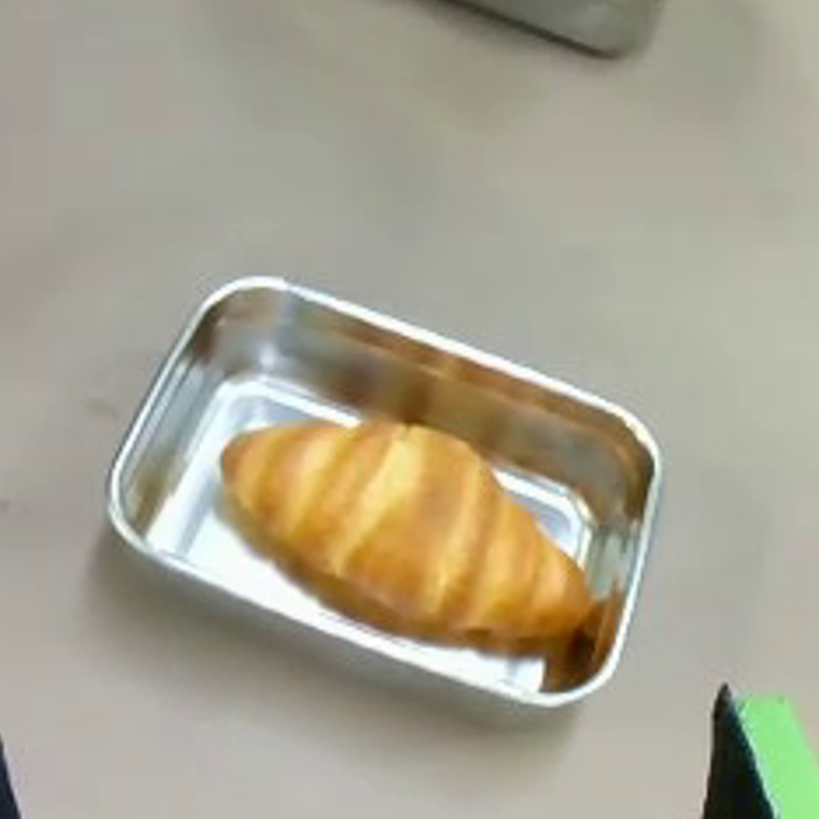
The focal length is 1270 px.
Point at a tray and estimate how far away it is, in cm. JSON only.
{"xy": [271, 355], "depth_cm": 50.5}
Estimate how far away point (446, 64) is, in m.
0.647
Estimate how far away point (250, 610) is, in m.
0.447
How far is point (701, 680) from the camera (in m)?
0.476
